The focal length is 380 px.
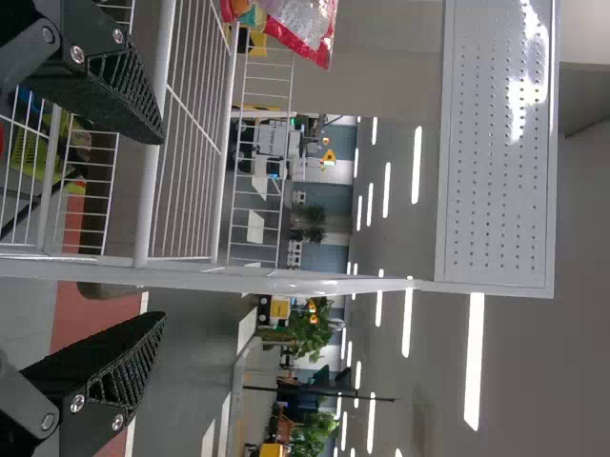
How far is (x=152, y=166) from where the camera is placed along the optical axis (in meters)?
0.337

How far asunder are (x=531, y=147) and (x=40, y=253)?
0.777 meters

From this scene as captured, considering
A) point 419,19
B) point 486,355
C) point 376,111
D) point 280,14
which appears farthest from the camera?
point 486,355

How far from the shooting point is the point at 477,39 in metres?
0.612

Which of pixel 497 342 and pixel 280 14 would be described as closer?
pixel 280 14

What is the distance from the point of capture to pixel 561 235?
7.918ft

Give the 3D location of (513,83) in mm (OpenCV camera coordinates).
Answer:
(333, -235, 609)

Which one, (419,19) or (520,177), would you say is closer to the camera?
(520,177)

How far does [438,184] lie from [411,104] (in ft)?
5.747

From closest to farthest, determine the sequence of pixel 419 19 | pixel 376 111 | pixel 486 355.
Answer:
1. pixel 419 19
2. pixel 376 111
3. pixel 486 355

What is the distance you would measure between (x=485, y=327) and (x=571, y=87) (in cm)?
224.4

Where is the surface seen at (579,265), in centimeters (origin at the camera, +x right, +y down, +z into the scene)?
(162.5, 23.6, 224.2)

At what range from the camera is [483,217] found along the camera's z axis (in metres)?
0.590

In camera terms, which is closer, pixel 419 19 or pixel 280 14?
pixel 280 14

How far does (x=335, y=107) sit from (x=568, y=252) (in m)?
1.722

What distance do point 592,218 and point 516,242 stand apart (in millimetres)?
2052

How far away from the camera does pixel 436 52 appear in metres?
1.648

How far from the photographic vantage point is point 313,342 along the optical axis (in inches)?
330.26

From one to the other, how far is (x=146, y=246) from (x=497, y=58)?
23.90 inches

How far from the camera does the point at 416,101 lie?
7.005ft

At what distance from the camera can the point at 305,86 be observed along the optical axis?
2.052 meters

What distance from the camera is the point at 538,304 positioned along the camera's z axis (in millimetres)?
2623

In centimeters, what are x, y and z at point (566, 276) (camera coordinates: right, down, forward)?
(161.9, 31.8, 234.1)
